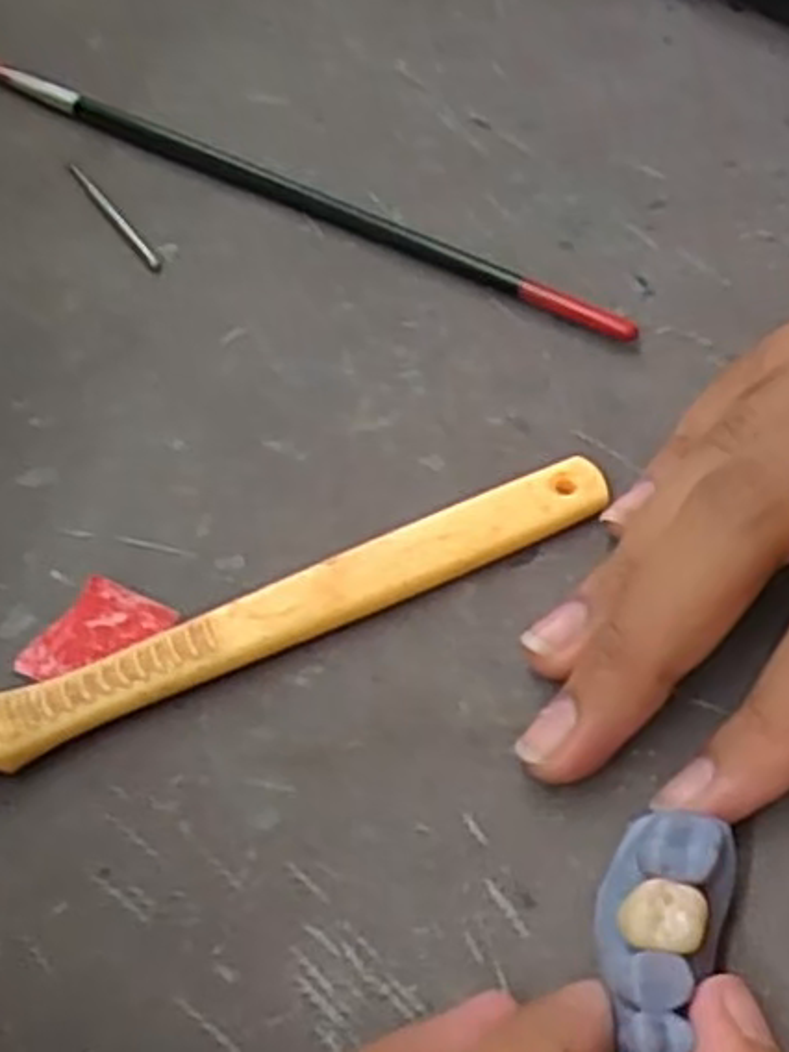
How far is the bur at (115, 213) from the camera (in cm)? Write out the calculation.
Opposite edges: (70, 164), (160, 272)
Actual size ≈ 3.0 cm
Size in pixels = sqrt((160 - 70)^2 + (272 - 164)^2) = 141 px
Focal length ≈ 1150 px
Distance = focal length * actual size / size in pixels = 1150 * 3.0 / 141 = 24.5 cm
